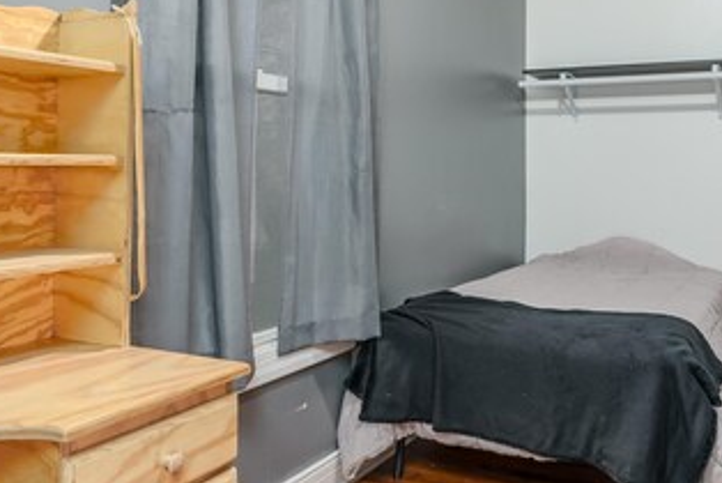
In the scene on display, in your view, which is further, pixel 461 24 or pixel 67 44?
pixel 461 24

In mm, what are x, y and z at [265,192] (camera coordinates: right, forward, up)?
(-292, 2491, 157)

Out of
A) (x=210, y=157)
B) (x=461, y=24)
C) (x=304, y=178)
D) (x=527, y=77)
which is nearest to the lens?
(x=210, y=157)

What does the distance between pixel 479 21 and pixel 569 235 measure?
1.34m

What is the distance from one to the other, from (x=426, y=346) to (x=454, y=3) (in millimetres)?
1648

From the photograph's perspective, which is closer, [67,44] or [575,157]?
[67,44]

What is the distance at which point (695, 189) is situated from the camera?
4062 mm

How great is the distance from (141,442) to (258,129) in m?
1.30

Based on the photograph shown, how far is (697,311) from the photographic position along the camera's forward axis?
2904 millimetres

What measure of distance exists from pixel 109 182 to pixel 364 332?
127 cm

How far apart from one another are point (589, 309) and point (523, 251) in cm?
160

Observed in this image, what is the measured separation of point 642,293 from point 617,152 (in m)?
1.29

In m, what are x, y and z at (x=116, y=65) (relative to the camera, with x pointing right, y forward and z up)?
(-0.47, 1.55, 0.34)

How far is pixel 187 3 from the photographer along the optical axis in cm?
187

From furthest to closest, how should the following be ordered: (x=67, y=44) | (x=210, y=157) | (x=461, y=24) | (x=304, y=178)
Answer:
(x=461, y=24) → (x=304, y=178) → (x=210, y=157) → (x=67, y=44)

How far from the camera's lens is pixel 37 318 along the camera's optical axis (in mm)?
1680

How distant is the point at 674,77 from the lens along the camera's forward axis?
402cm

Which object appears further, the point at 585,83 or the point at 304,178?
the point at 585,83

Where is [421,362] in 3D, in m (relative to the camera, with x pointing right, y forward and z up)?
(0.21, 2.72, -0.40)

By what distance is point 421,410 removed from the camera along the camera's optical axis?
2.71 meters

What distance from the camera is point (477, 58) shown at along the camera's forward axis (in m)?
3.79

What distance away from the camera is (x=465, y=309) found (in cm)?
289

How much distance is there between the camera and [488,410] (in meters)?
2.62
